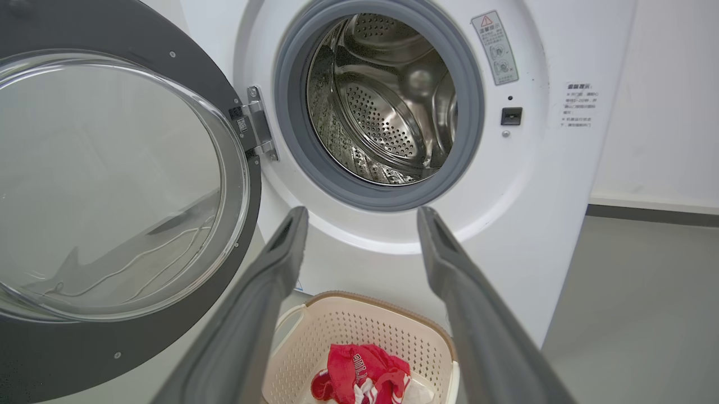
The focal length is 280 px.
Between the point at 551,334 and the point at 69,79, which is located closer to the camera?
the point at 69,79

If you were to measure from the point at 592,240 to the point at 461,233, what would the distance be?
626 mm

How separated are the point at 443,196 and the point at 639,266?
0.664 meters

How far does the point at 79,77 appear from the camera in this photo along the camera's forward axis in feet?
1.062

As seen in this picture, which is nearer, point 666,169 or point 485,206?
point 485,206

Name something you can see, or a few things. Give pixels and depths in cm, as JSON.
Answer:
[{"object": "washing machine", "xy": [550, 186], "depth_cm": 34.8}]

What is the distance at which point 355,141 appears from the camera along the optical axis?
843 millimetres

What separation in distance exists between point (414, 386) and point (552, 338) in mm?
319

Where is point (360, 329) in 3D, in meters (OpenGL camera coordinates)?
(0.008, -0.271, -0.581)

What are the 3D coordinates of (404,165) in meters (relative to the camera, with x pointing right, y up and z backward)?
(0.145, 0.104, -0.840)

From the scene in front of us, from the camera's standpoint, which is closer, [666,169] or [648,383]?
[648,383]

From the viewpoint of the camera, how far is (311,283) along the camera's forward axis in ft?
2.272

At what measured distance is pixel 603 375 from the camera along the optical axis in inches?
19.46

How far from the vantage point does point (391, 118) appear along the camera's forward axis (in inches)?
31.61

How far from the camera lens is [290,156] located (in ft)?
1.766

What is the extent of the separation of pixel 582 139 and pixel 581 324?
49.7 cm

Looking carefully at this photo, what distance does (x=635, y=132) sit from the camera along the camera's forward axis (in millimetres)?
734

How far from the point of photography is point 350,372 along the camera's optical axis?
0.496 m
